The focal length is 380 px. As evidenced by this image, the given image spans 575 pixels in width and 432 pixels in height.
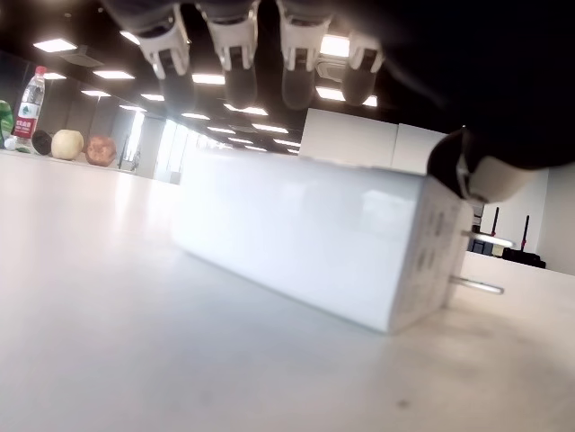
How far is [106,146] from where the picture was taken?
0.719 metres

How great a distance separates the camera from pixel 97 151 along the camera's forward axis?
0.704 metres

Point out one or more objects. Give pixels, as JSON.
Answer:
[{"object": "white charger", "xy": [319, 247]}]
